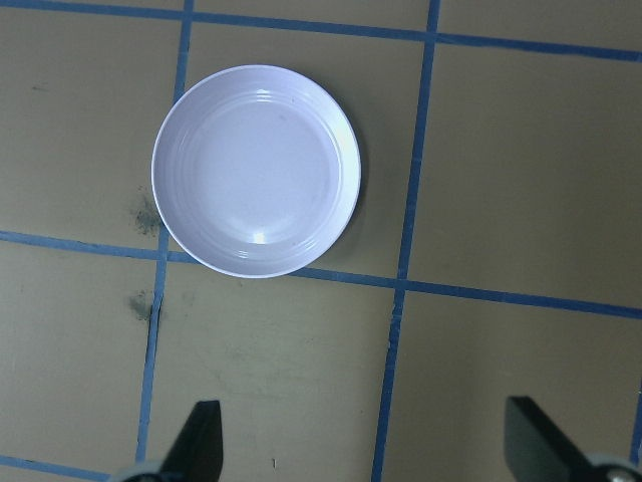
1. Could you estimate how far pixel (109,102) is from the camera, in cm? Format: JSON
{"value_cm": 46.7}
2. What distance separates pixel (467,433) from the camera, in cm? Format: JSON
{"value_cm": 44.8}
3. Please give distance of pixel (500,192) from pixel (402,357). (in cm) Format: JSON
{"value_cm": 18.4}
4. Quick one: depth of pixel (122,329), in cm? Format: JSON
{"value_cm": 47.2}
5. Give an estimate of the distance between pixel (550,277) and pixel (215,284). (in cm) Format: JSON
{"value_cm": 32.4}
6. depth from camera for pixel (550,277)
(in cm) Format: JSON
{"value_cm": 43.9}
7. What is the distance between the camera and pixel (402,357), in cm? Format: JSON
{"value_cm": 45.1}
8. Please report the distance between the lens and pixel (215,284). (in cm) Format: JSON
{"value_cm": 46.3}
